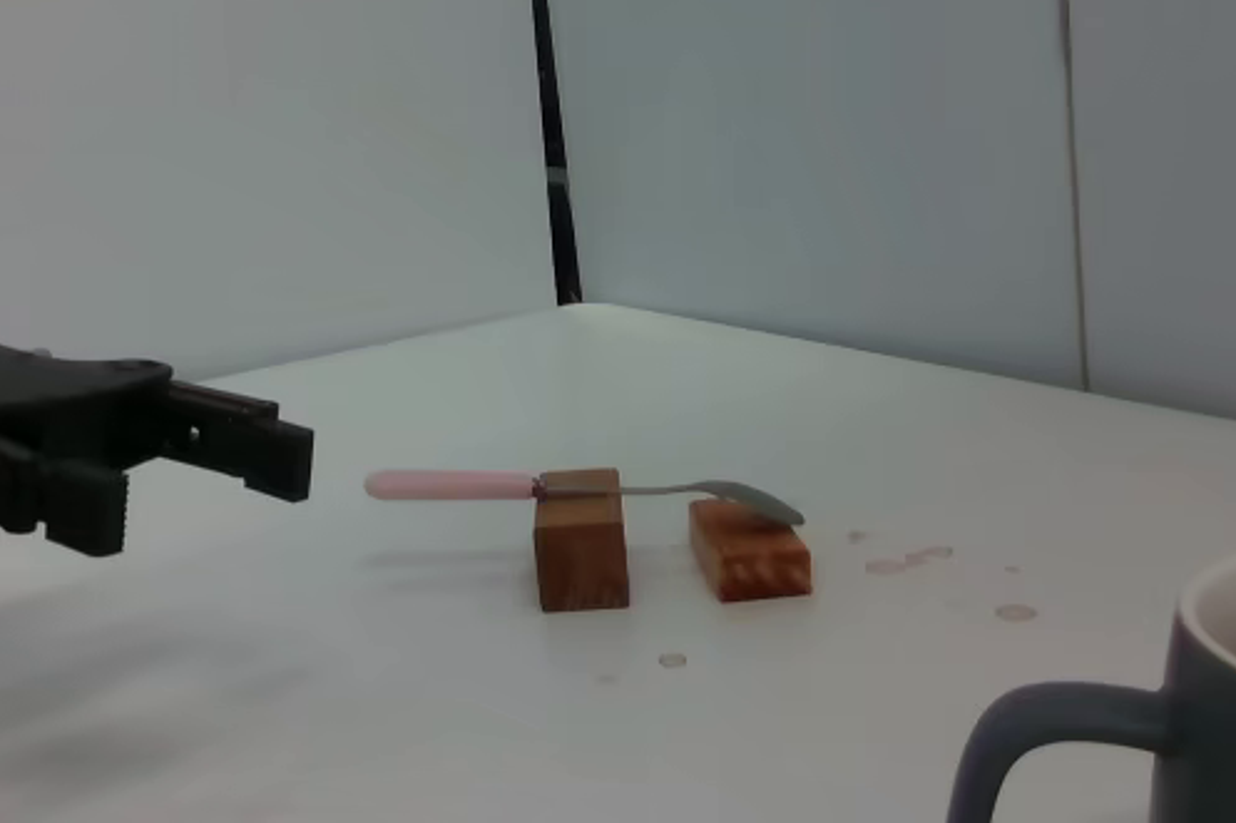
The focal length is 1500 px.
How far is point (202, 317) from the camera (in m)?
0.921
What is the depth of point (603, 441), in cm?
70.8
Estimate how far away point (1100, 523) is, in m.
0.540
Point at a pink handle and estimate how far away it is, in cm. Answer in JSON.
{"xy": [386, 486], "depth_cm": 54.6}
